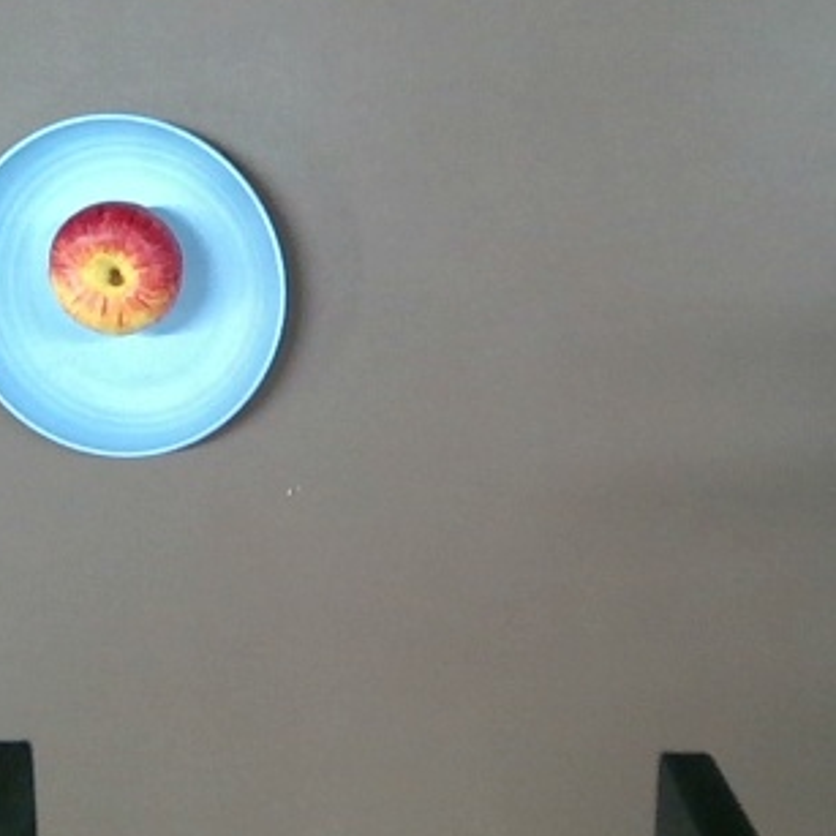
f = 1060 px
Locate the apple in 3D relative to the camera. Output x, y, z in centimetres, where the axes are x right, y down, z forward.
(-16.2, -8.6, 56.5)
